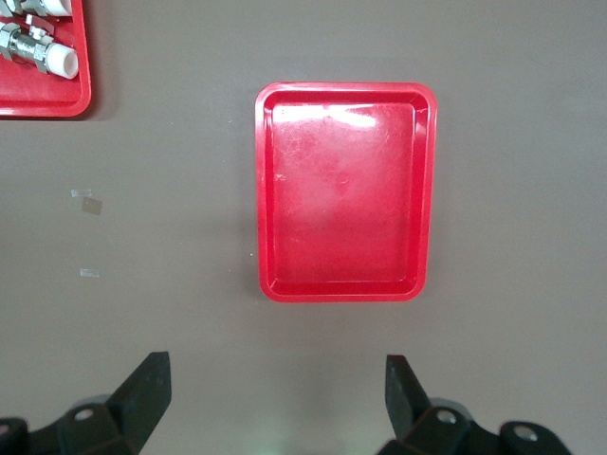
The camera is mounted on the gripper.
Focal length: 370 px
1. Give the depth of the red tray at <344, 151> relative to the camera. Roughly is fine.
Depth: 57 centimetres.
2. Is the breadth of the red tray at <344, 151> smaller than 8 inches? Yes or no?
no
